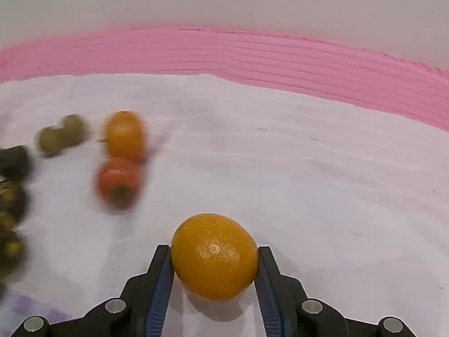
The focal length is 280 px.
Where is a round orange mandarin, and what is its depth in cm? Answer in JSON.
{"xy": [214, 263], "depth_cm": 10.1}
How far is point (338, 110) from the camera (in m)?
0.249
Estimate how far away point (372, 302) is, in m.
0.130
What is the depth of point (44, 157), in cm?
20.8
